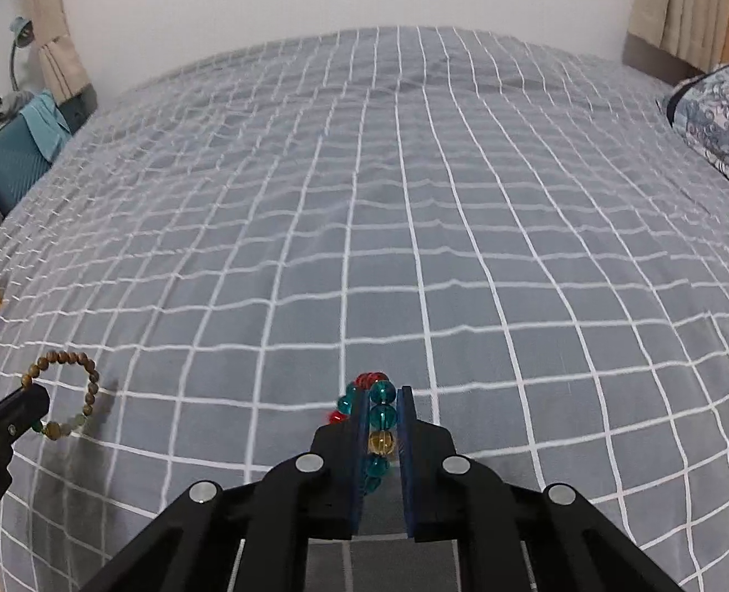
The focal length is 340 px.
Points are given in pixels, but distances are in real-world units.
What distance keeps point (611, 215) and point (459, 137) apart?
0.218 meters

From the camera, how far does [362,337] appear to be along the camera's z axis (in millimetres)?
201

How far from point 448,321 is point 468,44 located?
2.454 ft

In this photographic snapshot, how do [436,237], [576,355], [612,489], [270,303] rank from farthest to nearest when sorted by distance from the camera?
[436,237] > [270,303] > [576,355] > [612,489]

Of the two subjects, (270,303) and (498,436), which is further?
(270,303)

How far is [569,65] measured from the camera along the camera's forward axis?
58.3cm

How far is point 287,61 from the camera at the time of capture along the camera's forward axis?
25.88 inches

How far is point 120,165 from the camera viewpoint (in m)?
0.492

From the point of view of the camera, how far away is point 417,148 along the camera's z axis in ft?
1.252

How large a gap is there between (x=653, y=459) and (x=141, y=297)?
382 mm

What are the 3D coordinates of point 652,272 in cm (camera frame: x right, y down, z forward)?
(24.3, -2.5, 21.5)

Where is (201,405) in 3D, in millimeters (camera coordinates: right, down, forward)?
(-96, 62, 176)

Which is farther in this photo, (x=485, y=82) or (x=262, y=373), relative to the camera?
(x=485, y=82)

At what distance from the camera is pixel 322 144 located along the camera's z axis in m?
0.407

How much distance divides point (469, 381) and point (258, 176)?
12.69 inches

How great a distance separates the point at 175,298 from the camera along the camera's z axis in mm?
239

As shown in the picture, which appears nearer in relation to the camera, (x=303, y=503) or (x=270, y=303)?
(x=303, y=503)

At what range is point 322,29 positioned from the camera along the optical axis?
71.8cm

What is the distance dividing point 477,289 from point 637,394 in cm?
12.7

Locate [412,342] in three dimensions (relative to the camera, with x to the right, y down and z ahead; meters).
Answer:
(0.028, 0.027, 0.195)

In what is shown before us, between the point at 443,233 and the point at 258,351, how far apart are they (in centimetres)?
16.6

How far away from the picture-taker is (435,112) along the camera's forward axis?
46.7 centimetres

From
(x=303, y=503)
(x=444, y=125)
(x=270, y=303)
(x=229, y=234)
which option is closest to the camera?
(x=303, y=503)
